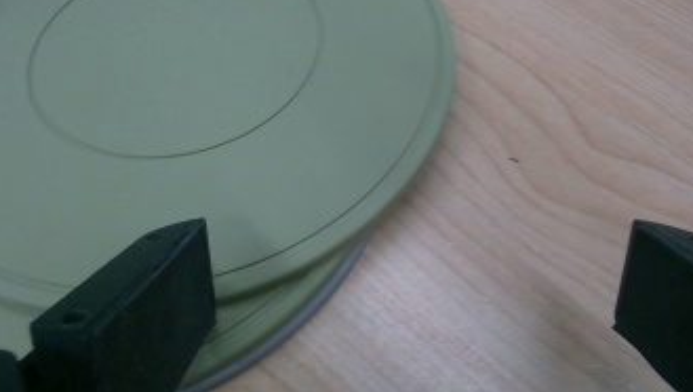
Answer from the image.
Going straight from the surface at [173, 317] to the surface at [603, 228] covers 10.9 centimetres.
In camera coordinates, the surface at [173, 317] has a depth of 7.4 centimetres.
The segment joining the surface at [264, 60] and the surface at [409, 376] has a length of 8.6 centimetres.
